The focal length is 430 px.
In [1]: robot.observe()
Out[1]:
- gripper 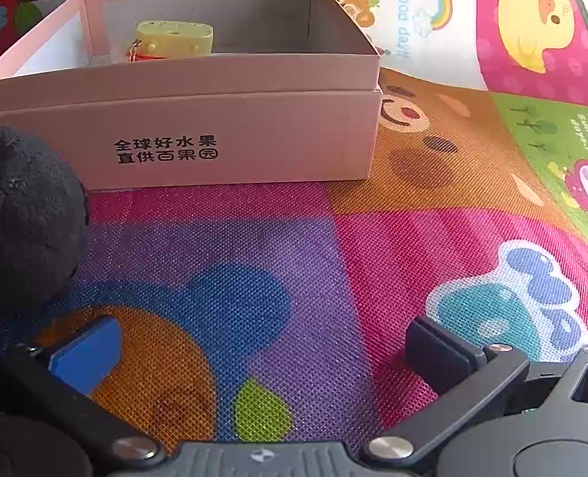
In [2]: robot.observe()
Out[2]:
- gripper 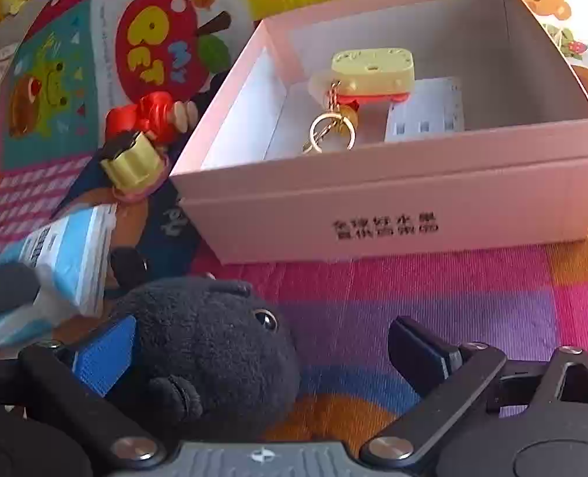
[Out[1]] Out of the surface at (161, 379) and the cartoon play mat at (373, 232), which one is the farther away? The cartoon play mat at (373, 232) lies farther out.
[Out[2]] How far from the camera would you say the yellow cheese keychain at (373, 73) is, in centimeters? Approximately 25.4cm.
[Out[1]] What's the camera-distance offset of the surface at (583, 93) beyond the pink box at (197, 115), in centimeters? The surface at (583, 93) is farther by 20.8cm.
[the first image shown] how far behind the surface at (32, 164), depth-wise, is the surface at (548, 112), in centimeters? 24.3cm more distance.
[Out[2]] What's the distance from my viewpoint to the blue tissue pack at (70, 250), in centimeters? 24.8cm or so.
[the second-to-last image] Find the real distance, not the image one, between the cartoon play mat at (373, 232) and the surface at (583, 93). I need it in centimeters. That's roughly 38.6cm.
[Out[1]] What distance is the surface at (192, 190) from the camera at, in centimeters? Roughly 20.8cm from the viewpoint.
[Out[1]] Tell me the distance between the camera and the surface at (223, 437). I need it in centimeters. 12.5cm or so.
